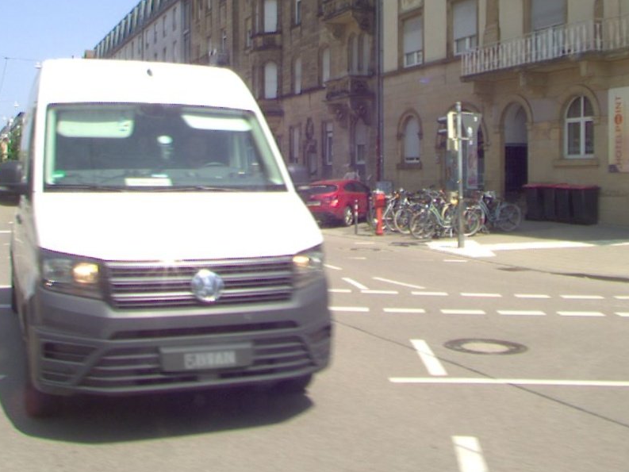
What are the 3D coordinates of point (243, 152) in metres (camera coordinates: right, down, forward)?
(-0.65, -0.73, 7.02)

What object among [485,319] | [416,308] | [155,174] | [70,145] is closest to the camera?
[155,174]

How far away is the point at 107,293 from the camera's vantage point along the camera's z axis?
14.9ft

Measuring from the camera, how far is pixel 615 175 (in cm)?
2160

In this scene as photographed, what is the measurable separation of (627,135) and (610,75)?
168 cm

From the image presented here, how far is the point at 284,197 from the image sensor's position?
5663mm

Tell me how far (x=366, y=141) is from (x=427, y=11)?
698 cm

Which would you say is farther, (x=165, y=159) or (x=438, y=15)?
(x=438, y=15)

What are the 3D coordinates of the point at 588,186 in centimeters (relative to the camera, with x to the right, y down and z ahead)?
(776, -137, 2247)

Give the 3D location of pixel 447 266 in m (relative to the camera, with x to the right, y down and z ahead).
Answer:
(2.63, 0.55, 15.71)

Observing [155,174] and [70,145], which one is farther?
[70,145]

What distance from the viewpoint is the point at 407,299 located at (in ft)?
35.2

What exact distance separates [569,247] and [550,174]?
6575mm

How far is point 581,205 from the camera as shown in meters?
21.9

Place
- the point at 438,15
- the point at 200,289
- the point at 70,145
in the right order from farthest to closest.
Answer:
the point at 438,15 → the point at 70,145 → the point at 200,289

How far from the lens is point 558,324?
900 centimetres

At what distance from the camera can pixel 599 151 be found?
2209cm

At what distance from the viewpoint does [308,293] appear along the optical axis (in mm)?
5089

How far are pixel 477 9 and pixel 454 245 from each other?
37.2 feet

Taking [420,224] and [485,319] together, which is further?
[420,224]

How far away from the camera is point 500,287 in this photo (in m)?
12.4

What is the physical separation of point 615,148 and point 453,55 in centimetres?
874

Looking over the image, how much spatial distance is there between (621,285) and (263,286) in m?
9.48
